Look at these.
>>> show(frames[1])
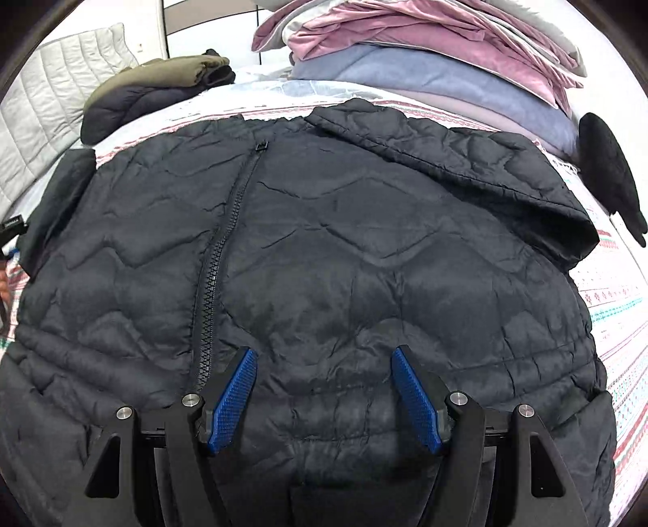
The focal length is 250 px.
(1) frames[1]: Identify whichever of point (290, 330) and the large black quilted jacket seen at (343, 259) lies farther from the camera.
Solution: the large black quilted jacket seen at (343, 259)
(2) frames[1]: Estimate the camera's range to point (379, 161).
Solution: 20 centimetres
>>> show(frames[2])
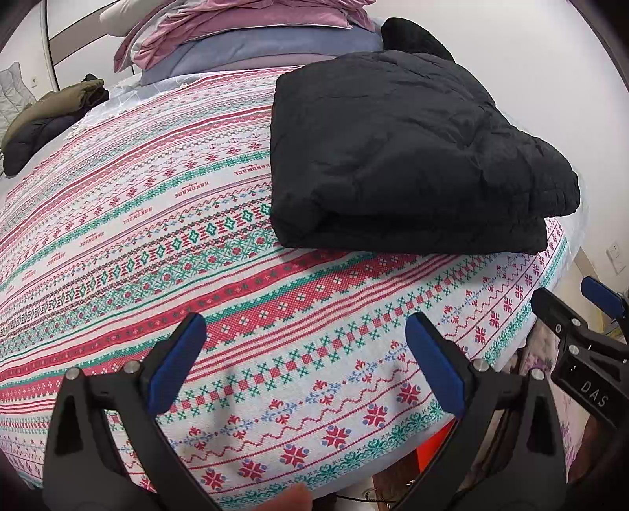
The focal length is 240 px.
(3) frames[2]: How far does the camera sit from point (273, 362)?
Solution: 16 centimetres
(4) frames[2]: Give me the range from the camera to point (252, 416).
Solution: 14 centimetres
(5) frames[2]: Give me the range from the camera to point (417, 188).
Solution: 15 centimetres
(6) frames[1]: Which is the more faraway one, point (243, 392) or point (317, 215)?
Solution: point (317, 215)
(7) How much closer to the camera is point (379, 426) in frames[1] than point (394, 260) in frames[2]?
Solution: 12 centimetres
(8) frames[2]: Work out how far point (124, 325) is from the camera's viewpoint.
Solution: 16 centimetres
